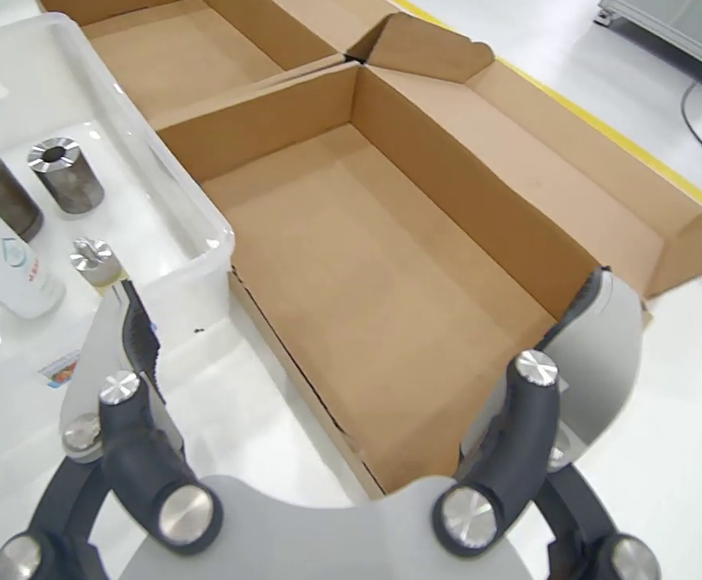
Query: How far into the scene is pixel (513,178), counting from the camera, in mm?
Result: Roughly 313 mm.
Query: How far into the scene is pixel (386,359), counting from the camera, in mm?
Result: Roughly 288 mm.
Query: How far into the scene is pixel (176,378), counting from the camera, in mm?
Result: Roughly 264 mm.
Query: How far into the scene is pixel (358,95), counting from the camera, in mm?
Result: Roughly 375 mm.
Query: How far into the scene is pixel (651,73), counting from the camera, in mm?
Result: Roughly 1982 mm.
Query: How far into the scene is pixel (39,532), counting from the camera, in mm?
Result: Roughly 69 mm.
